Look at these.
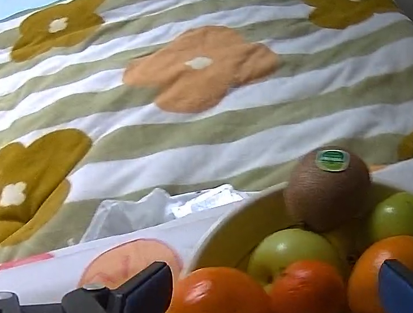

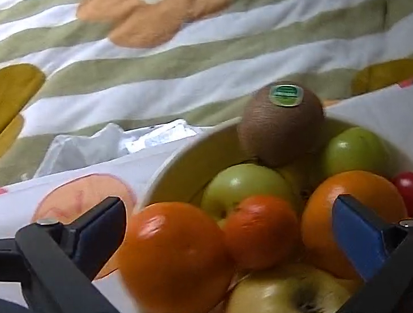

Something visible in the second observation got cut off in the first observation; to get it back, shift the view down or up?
down
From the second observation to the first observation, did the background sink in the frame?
yes
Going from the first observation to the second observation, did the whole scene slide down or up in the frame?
up
